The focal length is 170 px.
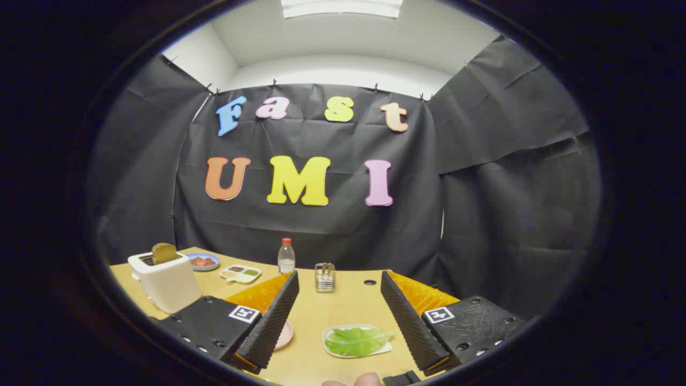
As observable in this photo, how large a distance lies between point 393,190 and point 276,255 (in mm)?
813

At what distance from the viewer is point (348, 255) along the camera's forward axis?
938 mm

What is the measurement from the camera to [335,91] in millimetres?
1011

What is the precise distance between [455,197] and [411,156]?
0.40 m

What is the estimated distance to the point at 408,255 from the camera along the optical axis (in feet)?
3.10

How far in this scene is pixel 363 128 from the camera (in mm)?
1015

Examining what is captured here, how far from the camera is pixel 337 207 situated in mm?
958

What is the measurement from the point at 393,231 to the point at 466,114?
931 millimetres

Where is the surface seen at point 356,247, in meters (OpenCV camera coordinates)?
(0.046, 0.343, 0.949)

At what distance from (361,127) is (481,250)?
3.500 ft

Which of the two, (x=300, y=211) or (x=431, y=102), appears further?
(x=431, y=102)

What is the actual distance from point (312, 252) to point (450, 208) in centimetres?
85.8

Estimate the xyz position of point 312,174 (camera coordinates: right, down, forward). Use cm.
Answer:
(-20.3, -13.8, 96.2)

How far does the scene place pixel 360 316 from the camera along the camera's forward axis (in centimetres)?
38.4

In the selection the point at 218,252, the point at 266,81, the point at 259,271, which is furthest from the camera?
the point at 266,81

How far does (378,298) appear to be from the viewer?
497 millimetres

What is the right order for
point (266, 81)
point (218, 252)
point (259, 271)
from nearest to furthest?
point (259, 271) → point (218, 252) → point (266, 81)

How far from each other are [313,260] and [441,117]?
1.34 m

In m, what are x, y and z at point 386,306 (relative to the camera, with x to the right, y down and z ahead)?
(0.123, 0.412, 0.434)

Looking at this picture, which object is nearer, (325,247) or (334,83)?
(325,247)

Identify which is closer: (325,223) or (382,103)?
(325,223)

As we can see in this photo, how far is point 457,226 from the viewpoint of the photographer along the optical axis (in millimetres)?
815

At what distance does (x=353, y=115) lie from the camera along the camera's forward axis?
102.0 centimetres
